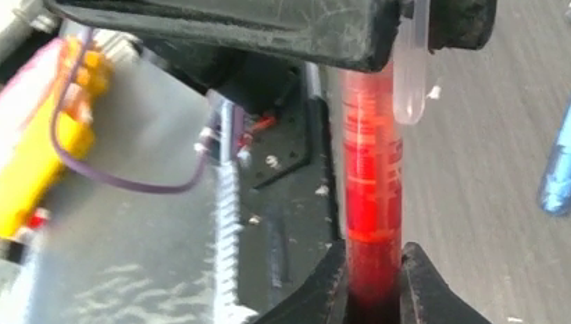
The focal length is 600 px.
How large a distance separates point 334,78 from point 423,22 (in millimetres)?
468

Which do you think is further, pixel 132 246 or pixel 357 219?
pixel 132 246

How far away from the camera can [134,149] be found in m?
0.765

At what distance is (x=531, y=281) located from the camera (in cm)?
32.5

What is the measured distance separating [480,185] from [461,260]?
0.171 ft

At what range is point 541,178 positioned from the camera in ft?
1.145

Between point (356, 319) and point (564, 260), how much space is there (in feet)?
0.819

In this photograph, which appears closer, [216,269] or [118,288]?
[216,269]

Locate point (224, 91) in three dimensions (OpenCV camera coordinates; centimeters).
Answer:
(-5.1, -6.2, 54.8)

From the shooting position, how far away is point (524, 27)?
0.413 metres

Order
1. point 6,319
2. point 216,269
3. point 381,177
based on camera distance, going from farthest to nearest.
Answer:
point 6,319
point 216,269
point 381,177

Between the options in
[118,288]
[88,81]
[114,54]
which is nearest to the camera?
[118,288]

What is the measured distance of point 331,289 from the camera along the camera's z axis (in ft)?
0.349

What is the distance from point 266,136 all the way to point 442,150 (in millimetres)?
195

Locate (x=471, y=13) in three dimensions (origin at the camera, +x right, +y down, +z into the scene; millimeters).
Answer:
(27, -21, 84)

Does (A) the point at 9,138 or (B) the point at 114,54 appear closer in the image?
(A) the point at 9,138

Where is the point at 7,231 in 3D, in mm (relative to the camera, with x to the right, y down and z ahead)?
(-361, 93, 861)

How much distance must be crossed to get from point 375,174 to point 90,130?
2.727 feet

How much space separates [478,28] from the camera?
84 mm

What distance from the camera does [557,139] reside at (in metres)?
0.336

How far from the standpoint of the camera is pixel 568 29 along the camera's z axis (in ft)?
1.255

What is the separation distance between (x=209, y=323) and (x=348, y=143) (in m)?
0.438

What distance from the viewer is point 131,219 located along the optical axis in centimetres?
68.5
